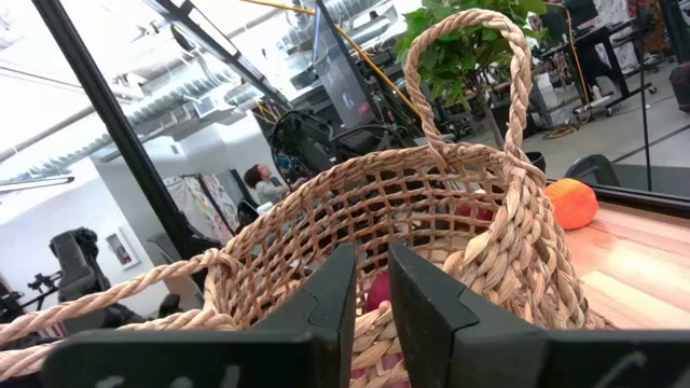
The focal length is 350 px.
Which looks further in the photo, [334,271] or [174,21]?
[174,21]

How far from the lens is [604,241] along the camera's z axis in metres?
0.448

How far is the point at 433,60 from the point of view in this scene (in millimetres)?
550

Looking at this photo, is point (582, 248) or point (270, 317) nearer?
point (270, 317)

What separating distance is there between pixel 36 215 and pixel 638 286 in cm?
609.0

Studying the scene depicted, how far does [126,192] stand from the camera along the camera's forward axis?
4.996 meters

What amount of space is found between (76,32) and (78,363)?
885 mm

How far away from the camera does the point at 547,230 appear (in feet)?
0.706

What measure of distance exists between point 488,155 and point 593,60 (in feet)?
14.998

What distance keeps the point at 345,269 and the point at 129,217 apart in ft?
19.060

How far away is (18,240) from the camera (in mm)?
4493

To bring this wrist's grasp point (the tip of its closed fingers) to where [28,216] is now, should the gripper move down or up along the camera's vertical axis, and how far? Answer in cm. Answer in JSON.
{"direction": "down", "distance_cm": 25.5}

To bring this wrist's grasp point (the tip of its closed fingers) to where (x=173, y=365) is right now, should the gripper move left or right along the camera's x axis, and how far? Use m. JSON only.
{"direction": "left", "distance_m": 0.027}

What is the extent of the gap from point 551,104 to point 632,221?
4.360m

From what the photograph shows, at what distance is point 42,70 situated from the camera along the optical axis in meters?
3.455

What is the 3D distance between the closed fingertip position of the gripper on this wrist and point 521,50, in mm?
204

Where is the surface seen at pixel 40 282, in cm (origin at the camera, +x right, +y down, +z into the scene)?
(-396.9, 115.6, 454.3)

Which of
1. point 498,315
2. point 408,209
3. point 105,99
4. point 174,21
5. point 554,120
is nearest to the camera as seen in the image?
point 498,315

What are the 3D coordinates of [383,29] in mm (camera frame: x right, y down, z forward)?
(557, -2188, 4565)

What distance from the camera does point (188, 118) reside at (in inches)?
197.24

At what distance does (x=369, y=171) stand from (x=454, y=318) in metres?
0.347

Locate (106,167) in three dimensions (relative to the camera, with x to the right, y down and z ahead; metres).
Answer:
(-3.364, -0.399, 4.938)

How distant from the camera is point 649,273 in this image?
364 millimetres

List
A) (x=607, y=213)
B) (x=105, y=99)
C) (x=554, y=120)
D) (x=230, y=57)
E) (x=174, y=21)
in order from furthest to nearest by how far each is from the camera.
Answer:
(x=554, y=120)
(x=230, y=57)
(x=174, y=21)
(x=105, y=99)
(x=607, y=213)

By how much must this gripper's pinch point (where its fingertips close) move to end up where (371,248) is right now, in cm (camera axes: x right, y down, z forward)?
(2.7, 4.6, 31.6)

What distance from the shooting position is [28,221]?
179.08 inches

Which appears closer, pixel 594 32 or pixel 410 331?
pixel 410 331
